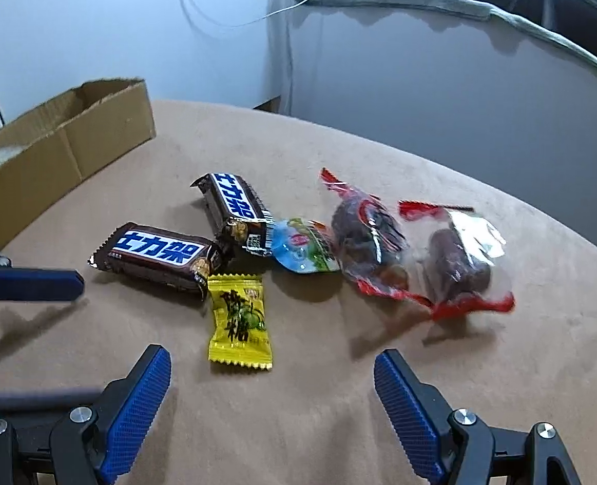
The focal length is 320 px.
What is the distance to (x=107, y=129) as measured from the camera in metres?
0.235

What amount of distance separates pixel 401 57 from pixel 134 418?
0.694m

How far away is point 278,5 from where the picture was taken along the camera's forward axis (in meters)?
0.572

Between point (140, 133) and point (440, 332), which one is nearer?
point (440, 332)

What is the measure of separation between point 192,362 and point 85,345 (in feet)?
0.196

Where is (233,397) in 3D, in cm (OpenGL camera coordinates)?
(-2.6, -6.3, -11.6)

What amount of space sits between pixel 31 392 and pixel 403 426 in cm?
16.9

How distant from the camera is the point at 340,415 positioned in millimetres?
113

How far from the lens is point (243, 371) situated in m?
0.125

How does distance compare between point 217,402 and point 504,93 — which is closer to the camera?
point 217,402

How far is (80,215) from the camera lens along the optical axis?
0.200 meters

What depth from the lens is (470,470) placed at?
0.049 m

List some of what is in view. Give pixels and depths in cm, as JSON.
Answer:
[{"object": "shallow cardboard box", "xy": [62, 148], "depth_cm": 19.9}, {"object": "tan worktop", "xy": [524, 380], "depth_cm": 12.0}, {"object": "brown chocolate bar", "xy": [160, 255], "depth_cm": 14.9}]

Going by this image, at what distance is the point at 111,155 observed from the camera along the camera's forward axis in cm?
25.2

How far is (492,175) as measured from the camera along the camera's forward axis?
1.903ft

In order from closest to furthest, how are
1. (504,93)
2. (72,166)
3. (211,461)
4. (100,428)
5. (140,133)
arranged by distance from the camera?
1. (100,428)
2. (211,461)
3. (72,166)
4. (140,133)
5. (504,93)

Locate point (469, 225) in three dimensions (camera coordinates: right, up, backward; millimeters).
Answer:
(95, 11, -157)

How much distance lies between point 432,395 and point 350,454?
46 mm
